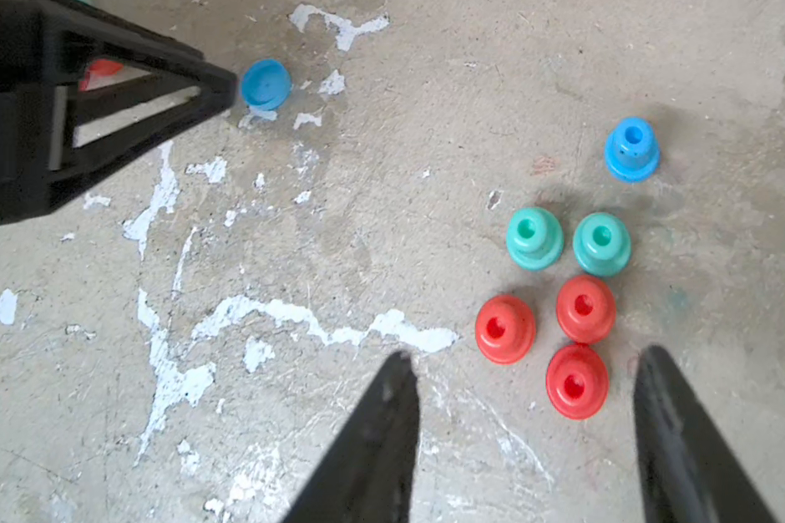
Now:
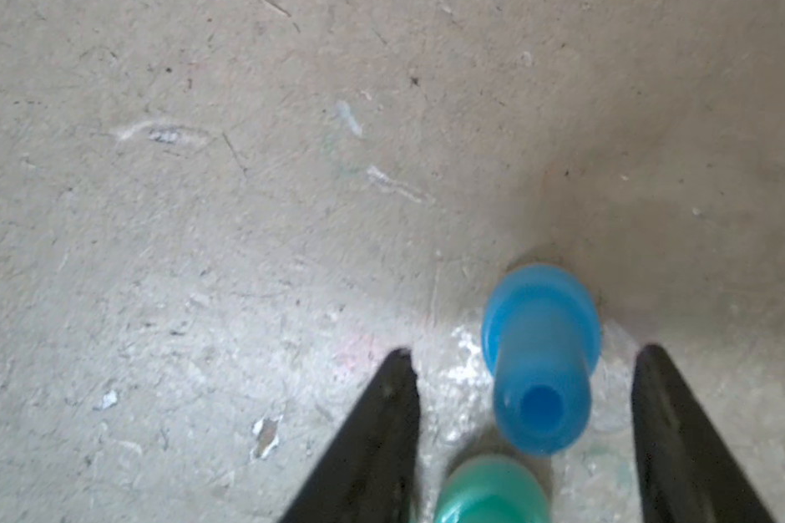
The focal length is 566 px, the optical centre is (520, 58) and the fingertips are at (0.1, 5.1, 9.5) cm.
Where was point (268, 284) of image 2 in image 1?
[506, 129]
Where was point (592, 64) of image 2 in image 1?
[660, 51]
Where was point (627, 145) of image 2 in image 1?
[674, 85]
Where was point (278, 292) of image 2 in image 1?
[510, 133]
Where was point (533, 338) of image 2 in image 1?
[626, 163]
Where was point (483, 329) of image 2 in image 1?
[603, 157]
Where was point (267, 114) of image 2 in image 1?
[515, 59]
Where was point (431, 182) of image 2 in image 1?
[584, 93]
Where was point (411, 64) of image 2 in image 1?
[579, 45]
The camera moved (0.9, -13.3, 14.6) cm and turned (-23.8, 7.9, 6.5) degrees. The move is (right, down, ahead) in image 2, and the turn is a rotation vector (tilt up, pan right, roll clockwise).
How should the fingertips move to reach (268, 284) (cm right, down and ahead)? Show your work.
Match in image 1: (506, 129)
Lens distortion: small
With the camera's turn undone = (506, 129) rotated by (23.8, -7.9, -6.5) degrees = (419, -106)
Shift in y = -106 - 284 = -390 px
Pixels from centre = -106 - 58 = -164 px
Depth = (focal length × move down - pixels from centre × move ahead) / shift = (566 × (-13.3) - (-164) × 14.6) / (-390) = (-7527.8 - (-2394.4)) / (-390) = -5133.4 / (-390) = 13.2 cm
Right of the camera ≈ -5.9 cm
Down from the camera ≈ 4.9 cm
From the fingertips = (right, down, depth) - fingertips = (-5.9, 4.9, 13.2) - (0.1, 5.1, 9.5) = (-6.0, -0.2, 3.7) cm
Between the fingers? no
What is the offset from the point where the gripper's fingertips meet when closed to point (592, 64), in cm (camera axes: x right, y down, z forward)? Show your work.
Match in image 1: (660, 51)
Lens distortion: small
With the camera's turn undone = (660, 51) rotated by (23.8, -7.9, -6.5) degrees = (572, -210)
Shift in y = -210 - 64 = -274 px
Pixels from centre = -210 - 58 = -268 px
Depth = (focal length × move down - pixels from centre × move ahead) / shift = (566 × (-13.3) - (-268) × 14.6) / (-274) = (-7527.8 - (-3912.8)) / (-274) = -3615 / (-274) = 13.2 cm
Right of the camera = (x - centre x) × depth / focal length = (592 - 520) × 13.2 / 566 = 1.7 cm
Down from the camera = (y - centre y) × depth / focal length = (64 - 58) × 13.2 / 566 = 0.1 cm
From the fingertips = (right, down, depth) - fingertips = (1.7, 0.1, 13.2) - (0.1, 5.1, 9.5) = (1.6, -5.0, 3.7) cm
Between the fingers? no
